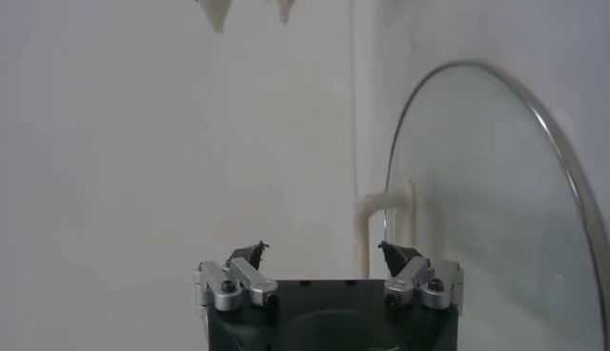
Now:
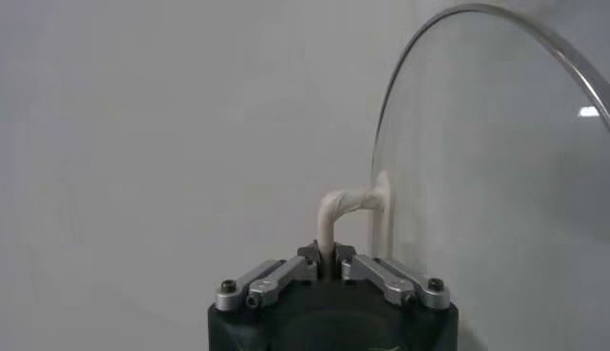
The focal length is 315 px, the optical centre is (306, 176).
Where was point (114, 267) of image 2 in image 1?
[59, 299]
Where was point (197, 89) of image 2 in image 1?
[151, 132]
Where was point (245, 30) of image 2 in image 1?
[196, 84]
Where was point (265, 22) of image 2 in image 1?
[214, 77]
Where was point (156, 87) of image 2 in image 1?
[113, 129]
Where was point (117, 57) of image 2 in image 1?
[77, 102]
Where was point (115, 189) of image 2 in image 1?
[66, 222]
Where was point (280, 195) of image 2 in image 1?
[224, 228]
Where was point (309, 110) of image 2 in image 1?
[251, 153]
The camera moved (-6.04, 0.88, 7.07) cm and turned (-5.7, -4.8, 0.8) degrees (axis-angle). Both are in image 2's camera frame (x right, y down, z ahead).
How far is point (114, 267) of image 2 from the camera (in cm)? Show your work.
Match in image 1: (59, 299)
Lens distortion: small
With the camera's turn undone = (59, 299) rotated by (5.7, 4.8, -0.8) degrees = (107, 261)
Disparity in x = 107 - 114 = -7 px, too small to triangulate
Depth by eye ≈ 57.7 cm
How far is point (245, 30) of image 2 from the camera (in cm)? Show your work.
Match in image 1: (196, 84)
Lens distortion: small
With the camera's turn undone = (196, 84) rotated by (5.7, 4.8, -0.8) degrees = (220, 53)
Disparity in x = 220 - 245 = -25 px
Pixels from centre = 220 - 306 = -86 px
Depth = (focal length × move right - pixels from centre × move ahead) / disparity = (315 × (-6.04) - (-86) × 7.07) / (-25) = (-1902.6 - (-608.02)) / (-25) = -1294.58 / (-25) = 51.8 cm
